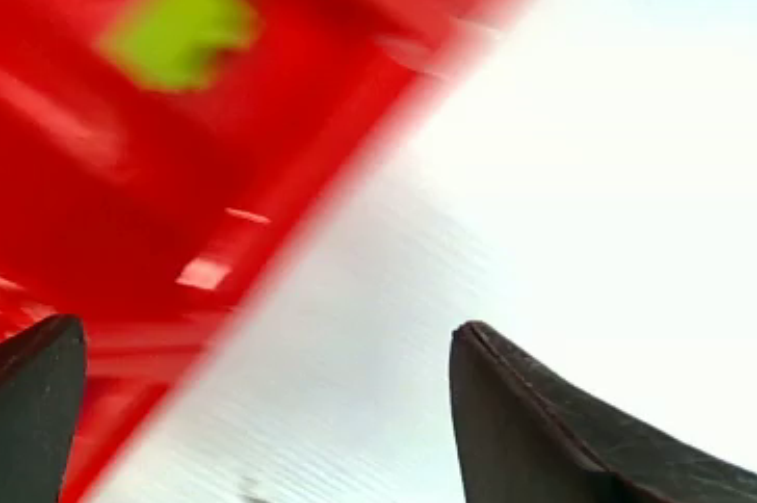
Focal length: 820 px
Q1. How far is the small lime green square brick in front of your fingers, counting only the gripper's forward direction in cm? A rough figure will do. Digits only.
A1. 11

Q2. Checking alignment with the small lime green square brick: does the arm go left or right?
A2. left

